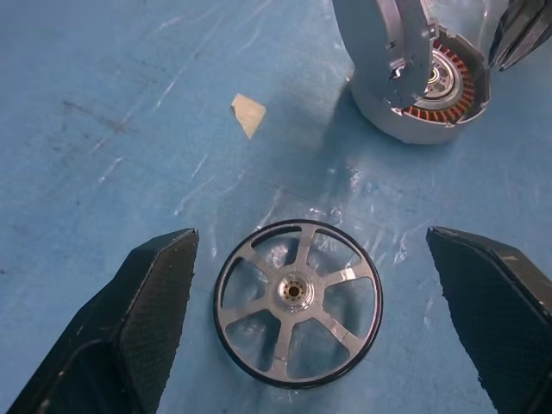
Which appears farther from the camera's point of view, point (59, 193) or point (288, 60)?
point (288, 60)

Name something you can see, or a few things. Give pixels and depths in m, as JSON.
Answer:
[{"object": "small tan scrap", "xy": [248, 115], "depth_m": 0.238}]

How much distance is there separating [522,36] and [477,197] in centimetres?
10.3

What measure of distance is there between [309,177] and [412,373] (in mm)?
130

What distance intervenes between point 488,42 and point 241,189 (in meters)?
0.26

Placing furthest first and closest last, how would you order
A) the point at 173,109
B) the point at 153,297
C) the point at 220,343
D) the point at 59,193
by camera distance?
the point at 173,109, the point at 59,193, the point at 220,343, the point at 153,297

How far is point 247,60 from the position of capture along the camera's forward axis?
25.7 centimetres

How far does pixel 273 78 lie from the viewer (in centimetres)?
25.2

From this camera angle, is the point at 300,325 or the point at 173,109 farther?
the point at 173,109

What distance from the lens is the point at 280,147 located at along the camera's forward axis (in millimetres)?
231

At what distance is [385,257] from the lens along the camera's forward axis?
20.8 centimetres

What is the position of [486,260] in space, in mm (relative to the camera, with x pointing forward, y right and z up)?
(74, 46, -11)

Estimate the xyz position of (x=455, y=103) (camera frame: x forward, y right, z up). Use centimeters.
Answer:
(22.3, 12.0, 7.1)

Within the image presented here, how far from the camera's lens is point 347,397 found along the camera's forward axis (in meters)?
0.18

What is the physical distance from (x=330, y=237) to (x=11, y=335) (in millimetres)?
183

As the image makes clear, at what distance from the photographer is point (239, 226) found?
0.676 ft

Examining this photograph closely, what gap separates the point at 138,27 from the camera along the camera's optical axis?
0.852ft

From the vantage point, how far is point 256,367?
6.69 inches
